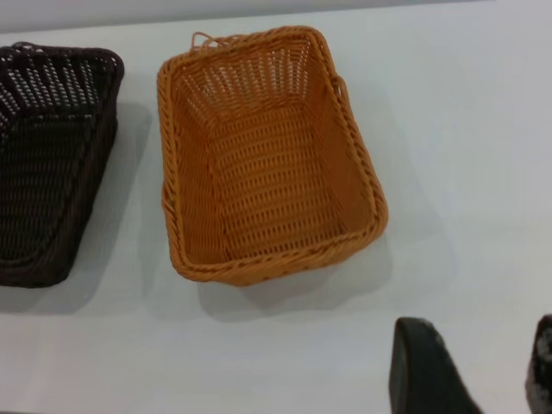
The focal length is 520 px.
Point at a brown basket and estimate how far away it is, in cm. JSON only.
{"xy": [267, 155], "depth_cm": 59.4}
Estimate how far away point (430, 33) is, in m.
0.669
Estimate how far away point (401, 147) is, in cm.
58.4
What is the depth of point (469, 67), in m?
0.630
